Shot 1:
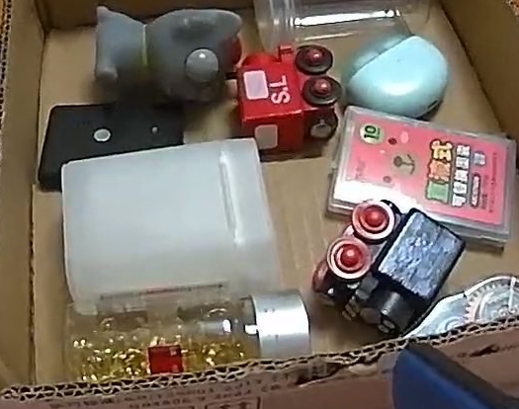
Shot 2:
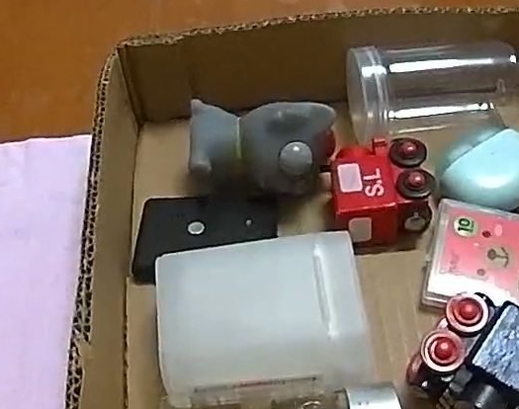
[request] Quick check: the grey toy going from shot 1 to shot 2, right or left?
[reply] Right.
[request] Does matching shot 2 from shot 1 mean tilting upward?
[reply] Yes.
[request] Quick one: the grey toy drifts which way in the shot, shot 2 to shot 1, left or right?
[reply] Left.
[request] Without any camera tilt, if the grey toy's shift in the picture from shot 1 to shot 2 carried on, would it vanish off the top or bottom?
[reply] Bottom.
